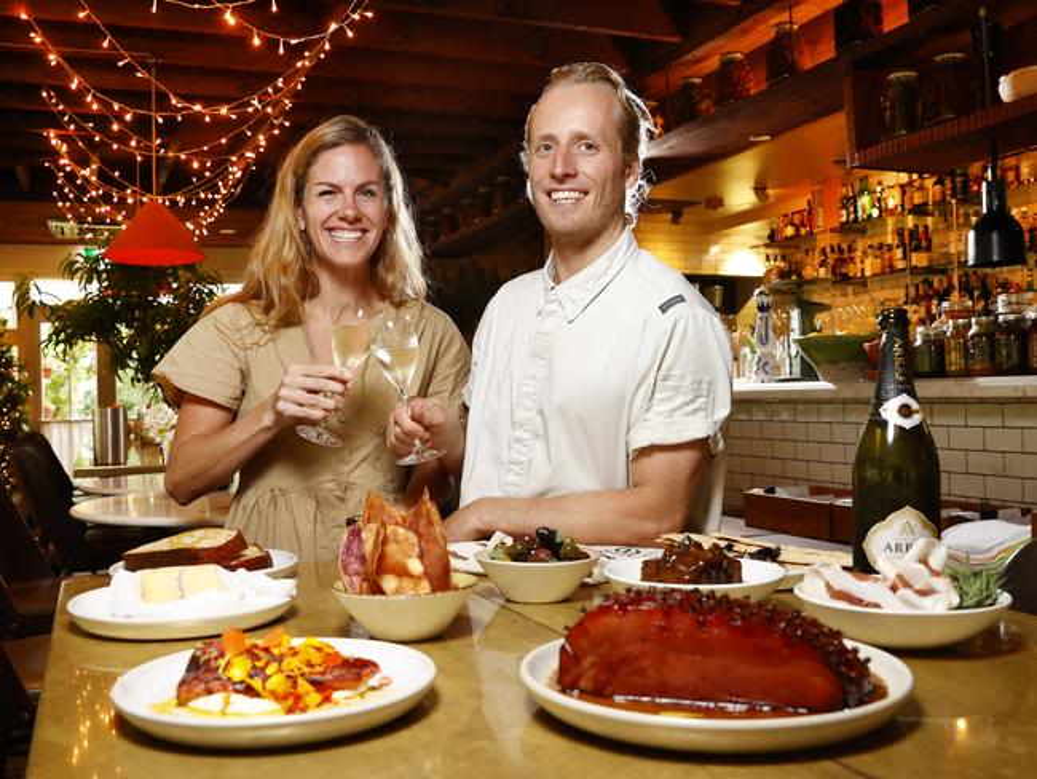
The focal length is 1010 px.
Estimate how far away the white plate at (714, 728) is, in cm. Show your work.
Endpoints: (525, 691), (913, 691)
Real span ≈ 25.6 cm
Apparent span = 913 - 525 = 388 px
Distance = focal length · real span / apparent span = 1010 · 25.6 / 388 = 66.6 cm
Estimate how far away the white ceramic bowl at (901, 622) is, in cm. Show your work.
Endpoints: (792, 594), (1009, 607)
Real span ≈ 19.9 cm
Apparent span = √((1009 - 792)² + (607 - 594)²) = 217 px
Distance = focal length · real span / apparent span = 1010 · 19.9 / 217 = 92.6 cm
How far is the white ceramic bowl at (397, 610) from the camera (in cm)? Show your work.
Endpoints: (333, 594), (475, 584)
Real span ≈ 13.9 cm
Apparent span = √((475 - 333)² + (594 - 584)²) = 142 px
Distance = focal length · real span / apparent span = 1010 · 13.9 / 142 = 98.9 cm
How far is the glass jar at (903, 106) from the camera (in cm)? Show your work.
Endpoints: (900, 69), (901, 134)
Real span ≈ 26.0 cm
Apparent span = √((901 - 900)² + (134 - 69)²) = 65 px
Distance = focal length · real span / apparent span = 1010 · 26.0 / 65 = 404.0 cm
